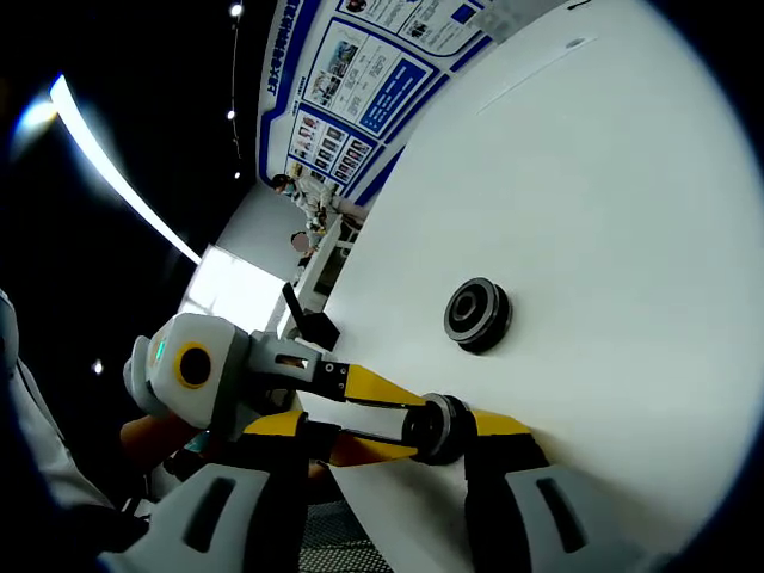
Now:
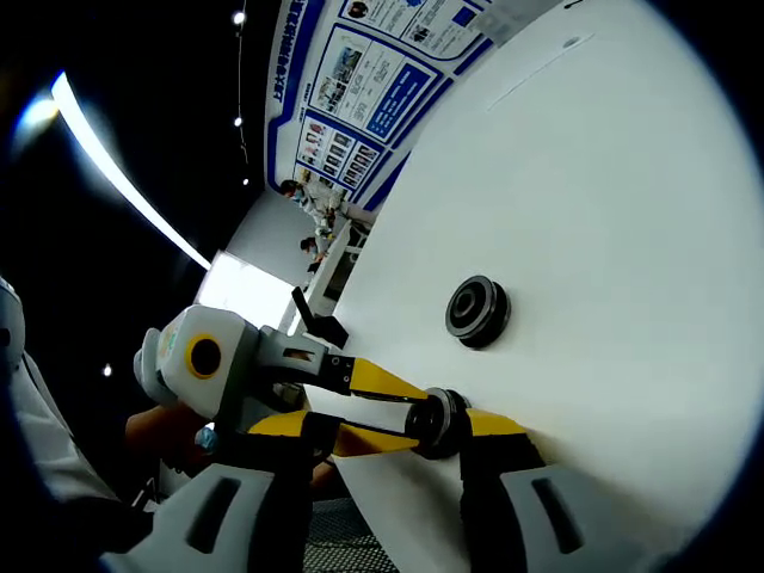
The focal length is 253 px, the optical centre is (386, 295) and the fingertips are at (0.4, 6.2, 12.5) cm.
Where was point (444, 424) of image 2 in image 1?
[443, 431]
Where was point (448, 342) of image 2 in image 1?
[447, 345]
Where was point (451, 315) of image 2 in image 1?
[450, 318]
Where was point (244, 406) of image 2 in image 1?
[236, 415]
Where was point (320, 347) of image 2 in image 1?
[313, 354]
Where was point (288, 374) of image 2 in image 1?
[280, 381]
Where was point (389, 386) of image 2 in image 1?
[385, 393]
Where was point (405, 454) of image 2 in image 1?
[403, 462]
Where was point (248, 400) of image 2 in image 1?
[241, 408]
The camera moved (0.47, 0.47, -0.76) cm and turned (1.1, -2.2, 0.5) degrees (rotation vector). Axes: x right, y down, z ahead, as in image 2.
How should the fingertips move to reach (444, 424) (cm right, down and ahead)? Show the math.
Same point in image 1: (443, 431)
Lens distortion: too large to triangulate
Depth by eye ≈ 11.6 cm
Right of the camera ≈ 3.0 cm
Down from the camera ≈ 6.6 cm
From the fingertips = (right, down, depth) − fingertips = (3.0, 6.6, 11.6) − (0.4, 6.2, 12.5) = (2.6, 0.4, -0.9) cm
If I closed now, would that point be between the fingertips? maybe
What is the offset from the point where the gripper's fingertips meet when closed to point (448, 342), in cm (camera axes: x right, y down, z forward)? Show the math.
Same point in image 1: (447, 345)
Lens distortion: small
With the camera's turn undone = (447, 345) rotated by (-1.1, 2.2, -0.5) degrees = (458, 350)
Parallax in x = 458 − 448 = 10 px
Pixels from centre = 458 − 386 = 72 px
Depth = (focal length × move right − pixels from centre × move ahead) ÷ parallax = (253 × 0.47 − 72 × (-0.76)) ÷ 10 = (118.91 − (-54.72)) ÷ 10 = 173.63 ÷ 10 = 17.4 cm
Right of the camera ≈ 4.4 cm
Down from the camera ≈ 3.3 cm
From the fingertips = (right, down, depth) − fingertips = (4.4, 3.3, 17.4) − (0.4, 6.2, 12.5) = (4.0, -2.9, 4.9) cm
If I closed now, would that point be between the fingertips? no
